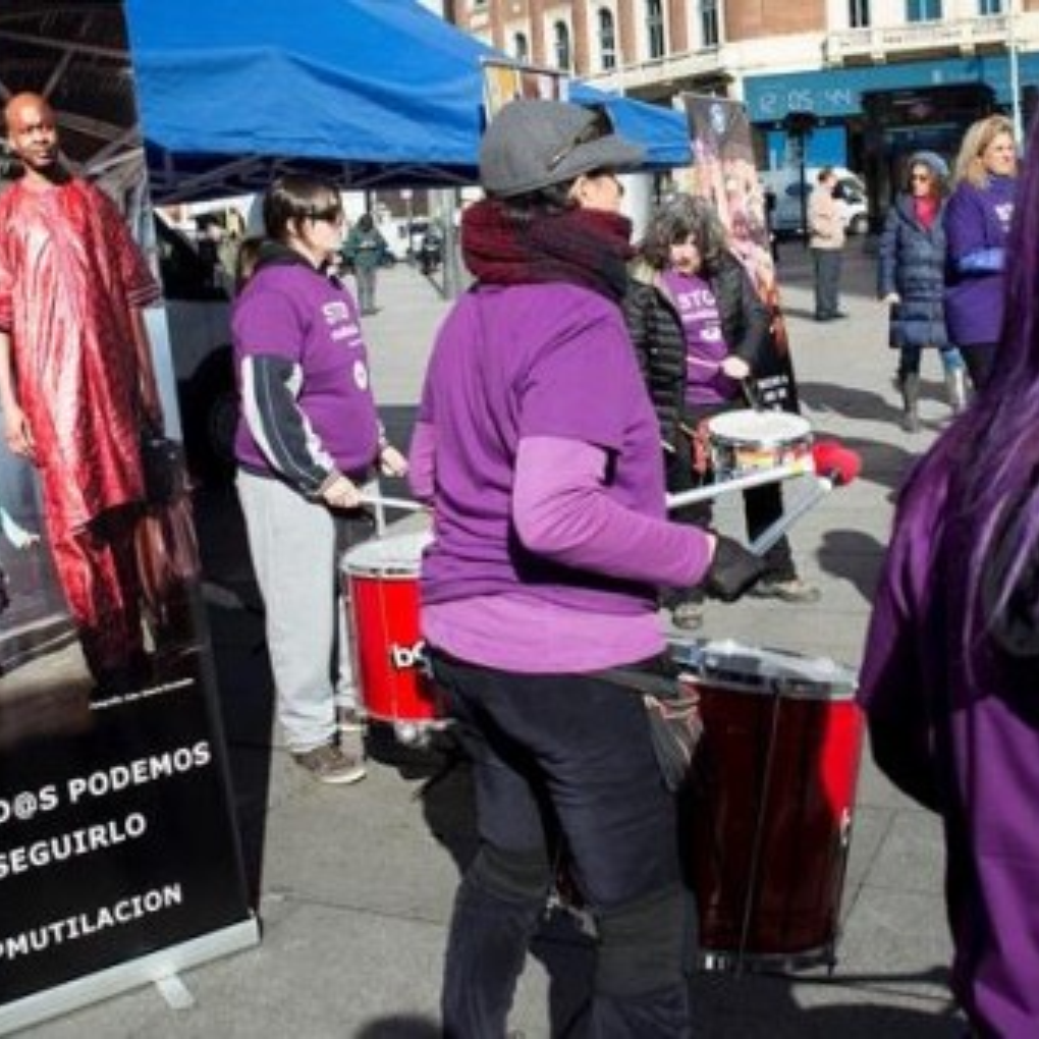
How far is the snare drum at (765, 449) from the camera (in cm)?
574.2
